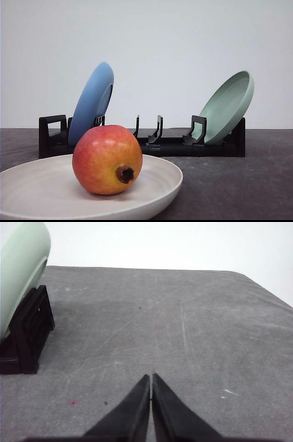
- How long would a straight line from point (34, 267) to the pale green plate at (20, 272) be?
- about 34 millimetres
- Which is closer to the camera if you compare the pale green plate at (20, 272) and point (224, 415)?
- the pale green plate at (20, 272)
- Camera-to-point (162, 295) range?
- about 522 millimetres
